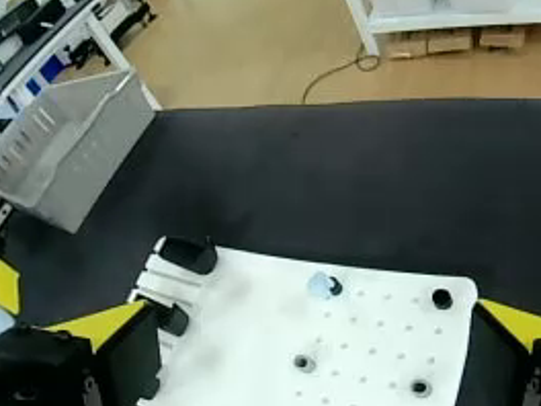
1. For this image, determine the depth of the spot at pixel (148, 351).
About 10.4cm from the camera.
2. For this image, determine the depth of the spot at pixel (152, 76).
About 267.5cm from the camera.
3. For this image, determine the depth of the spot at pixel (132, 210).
About 50.0cm from the camera.
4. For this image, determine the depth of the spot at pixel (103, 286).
About 44.4cm from the camera.
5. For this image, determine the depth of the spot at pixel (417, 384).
About 23.0cm from the camera.
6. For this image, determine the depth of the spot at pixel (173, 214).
About 45.9cm from the camera.
